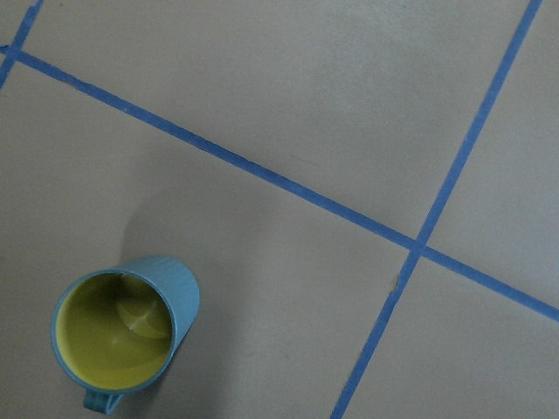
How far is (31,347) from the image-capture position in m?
0.36

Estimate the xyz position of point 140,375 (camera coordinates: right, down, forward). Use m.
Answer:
(-0.096, 0.115, 0.277)

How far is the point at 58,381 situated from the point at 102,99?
25.5cm

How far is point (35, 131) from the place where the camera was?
35.7cm

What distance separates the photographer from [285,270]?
360mm

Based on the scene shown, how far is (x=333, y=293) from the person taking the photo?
36.0cm

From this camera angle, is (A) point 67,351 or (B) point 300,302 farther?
(B) point 300,302

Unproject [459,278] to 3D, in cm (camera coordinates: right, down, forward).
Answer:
(16.0, 6.3, 36.1)

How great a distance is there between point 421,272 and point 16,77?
1.313 ft

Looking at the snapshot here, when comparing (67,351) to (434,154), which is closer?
(67,351)

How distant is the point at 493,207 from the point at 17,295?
0.43 m

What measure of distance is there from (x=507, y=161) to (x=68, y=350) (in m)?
0.38

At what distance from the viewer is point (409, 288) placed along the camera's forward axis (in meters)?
0.36

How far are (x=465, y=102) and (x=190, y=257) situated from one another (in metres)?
0.28

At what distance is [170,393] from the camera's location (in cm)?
36.0

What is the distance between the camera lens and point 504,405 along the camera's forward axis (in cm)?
36.2

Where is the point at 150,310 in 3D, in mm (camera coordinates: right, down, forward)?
(-114, 90, 355)

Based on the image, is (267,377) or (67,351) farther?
(267,377)

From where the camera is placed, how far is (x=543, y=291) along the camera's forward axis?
36.2 centimetres

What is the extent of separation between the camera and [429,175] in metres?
0.36

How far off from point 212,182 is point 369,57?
17.9 cm
